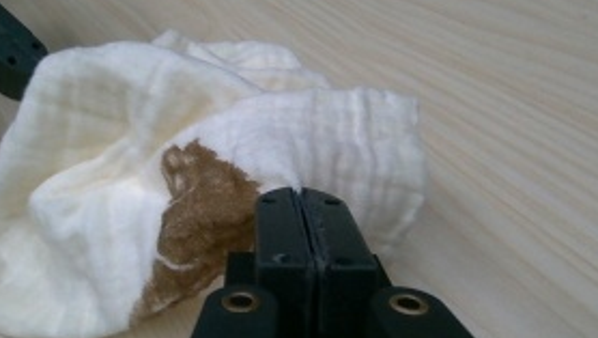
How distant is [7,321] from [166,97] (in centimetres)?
8.8

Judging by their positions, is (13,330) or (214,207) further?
(13,330)

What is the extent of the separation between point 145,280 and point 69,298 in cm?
3.5

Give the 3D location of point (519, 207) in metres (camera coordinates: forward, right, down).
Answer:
(0.174, 0.077, 0.014)

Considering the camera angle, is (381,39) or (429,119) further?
(381,39)

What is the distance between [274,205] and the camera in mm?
95

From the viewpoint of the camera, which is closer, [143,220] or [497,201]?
[143,220]

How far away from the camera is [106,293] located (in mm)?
119

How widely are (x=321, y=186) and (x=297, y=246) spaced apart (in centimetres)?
3.9

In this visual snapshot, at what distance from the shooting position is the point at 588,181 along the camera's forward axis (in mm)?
180

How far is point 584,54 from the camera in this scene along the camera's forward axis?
0.735ft

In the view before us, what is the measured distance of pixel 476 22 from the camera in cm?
24.1

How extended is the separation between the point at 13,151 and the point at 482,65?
0.20 m

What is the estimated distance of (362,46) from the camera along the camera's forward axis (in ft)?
0.77

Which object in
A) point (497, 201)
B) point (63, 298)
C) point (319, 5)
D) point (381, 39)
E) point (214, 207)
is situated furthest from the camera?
point (319, 5)

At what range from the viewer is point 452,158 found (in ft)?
0.62

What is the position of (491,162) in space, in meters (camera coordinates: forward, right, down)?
(0.187, 0.072, -0.002)

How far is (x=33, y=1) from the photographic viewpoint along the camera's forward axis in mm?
276

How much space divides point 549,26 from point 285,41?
125 mm

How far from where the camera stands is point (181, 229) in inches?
4.21

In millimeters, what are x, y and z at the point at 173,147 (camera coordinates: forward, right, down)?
(129, -36, -6)

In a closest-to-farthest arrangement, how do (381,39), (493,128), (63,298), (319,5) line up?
(63,298) → (493,128) → (381,39) → (319,5)
